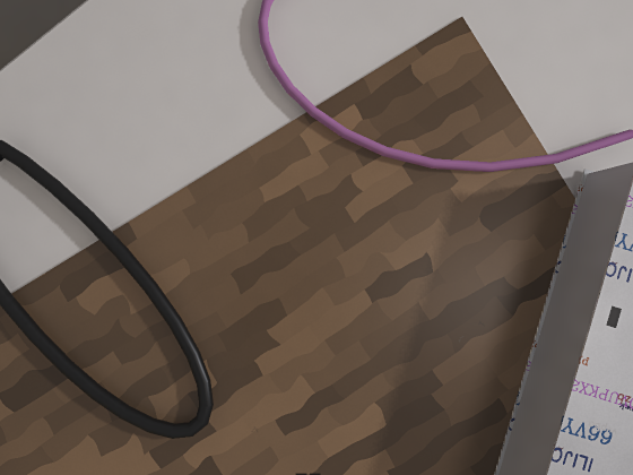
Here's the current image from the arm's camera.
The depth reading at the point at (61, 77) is 0.221 m.
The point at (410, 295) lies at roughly 0.233 m from the camera.
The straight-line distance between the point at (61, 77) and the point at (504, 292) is 0.234 m.
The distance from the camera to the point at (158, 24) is 0.227 m.
